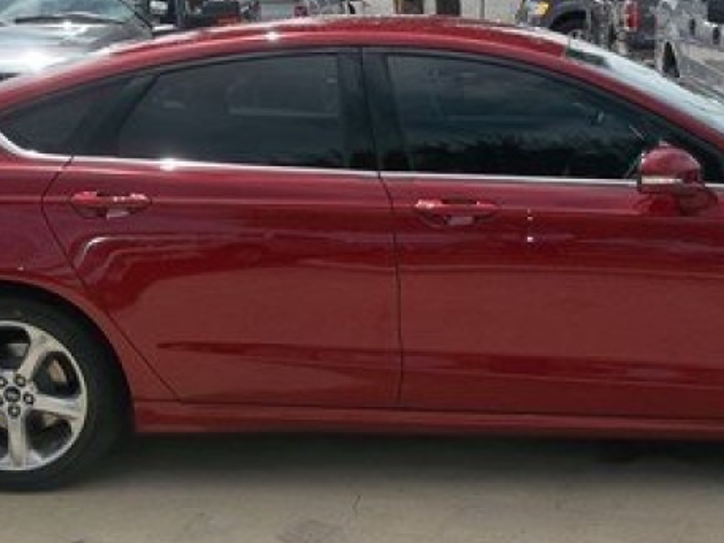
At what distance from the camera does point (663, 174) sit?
13.3ft

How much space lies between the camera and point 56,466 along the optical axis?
180 inches

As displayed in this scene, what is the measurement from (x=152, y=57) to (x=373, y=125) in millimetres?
803

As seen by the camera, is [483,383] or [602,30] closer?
[483,383]

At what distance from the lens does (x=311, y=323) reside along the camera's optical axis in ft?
14.2

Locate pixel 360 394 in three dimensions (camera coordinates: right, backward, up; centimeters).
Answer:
(0, -438, -40)

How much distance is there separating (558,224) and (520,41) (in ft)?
2.37

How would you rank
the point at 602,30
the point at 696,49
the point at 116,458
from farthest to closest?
1. the point at 602,30
2. the point at 696,49
3. the point at 116,458

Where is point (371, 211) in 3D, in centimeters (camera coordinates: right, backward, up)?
(3, -424, 19)

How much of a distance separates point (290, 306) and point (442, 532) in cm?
87

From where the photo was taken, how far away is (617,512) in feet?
14.2

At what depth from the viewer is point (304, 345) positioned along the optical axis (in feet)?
14.3

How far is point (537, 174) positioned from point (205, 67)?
1178 mm

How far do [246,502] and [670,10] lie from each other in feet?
27.6

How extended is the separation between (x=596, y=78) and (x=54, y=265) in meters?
1.86

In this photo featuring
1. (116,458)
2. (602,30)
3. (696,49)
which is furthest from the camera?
(602,30)

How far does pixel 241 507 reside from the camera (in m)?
4.51

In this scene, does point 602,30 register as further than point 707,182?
Yes

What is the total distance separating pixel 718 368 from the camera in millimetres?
4206

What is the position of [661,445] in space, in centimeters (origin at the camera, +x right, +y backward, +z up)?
(111, -487, -65)

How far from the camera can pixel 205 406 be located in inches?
177

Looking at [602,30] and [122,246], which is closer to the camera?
[122,246]

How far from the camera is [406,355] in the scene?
14.1 feet
